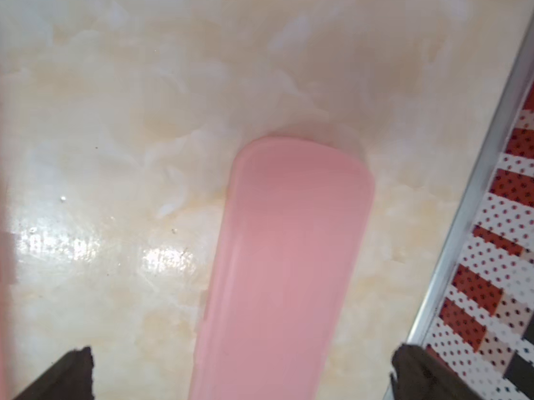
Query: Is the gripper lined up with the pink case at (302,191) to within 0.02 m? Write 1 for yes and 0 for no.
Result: 0
